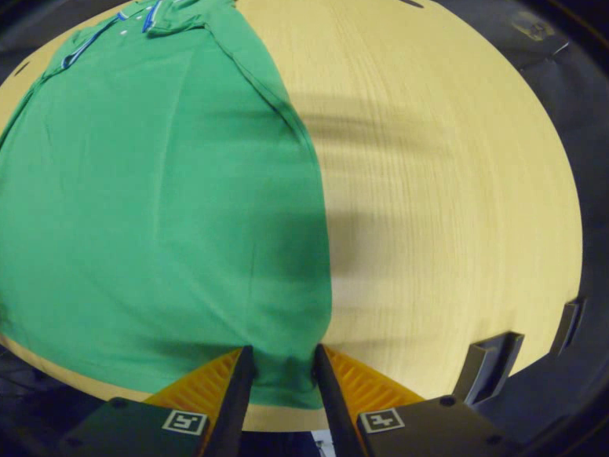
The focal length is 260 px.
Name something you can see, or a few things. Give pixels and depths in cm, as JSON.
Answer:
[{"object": "shirt", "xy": [154, 186], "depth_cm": 13.1}]

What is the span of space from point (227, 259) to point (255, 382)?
8.9cm

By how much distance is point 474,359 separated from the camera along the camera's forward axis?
134mm

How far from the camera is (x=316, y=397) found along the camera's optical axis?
128mm

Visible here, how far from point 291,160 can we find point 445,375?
0.675 feet

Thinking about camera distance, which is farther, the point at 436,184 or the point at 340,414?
the point at 436,184

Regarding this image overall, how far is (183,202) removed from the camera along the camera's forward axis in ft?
0.43

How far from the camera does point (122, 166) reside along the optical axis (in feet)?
0.43

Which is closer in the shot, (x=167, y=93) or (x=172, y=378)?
(x=172, y=378)

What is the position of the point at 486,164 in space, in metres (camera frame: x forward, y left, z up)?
(0.162, -0.151, 0.061)

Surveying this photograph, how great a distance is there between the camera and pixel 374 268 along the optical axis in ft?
0.46

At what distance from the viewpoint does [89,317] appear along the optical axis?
11.6 cm

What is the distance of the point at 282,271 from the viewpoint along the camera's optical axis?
13.5cm

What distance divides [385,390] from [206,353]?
10.4 cm

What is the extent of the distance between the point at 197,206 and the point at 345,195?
85 mm

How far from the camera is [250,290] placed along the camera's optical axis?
0.13 m

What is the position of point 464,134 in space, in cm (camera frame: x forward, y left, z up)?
(16.3, -13.2, 8.7)
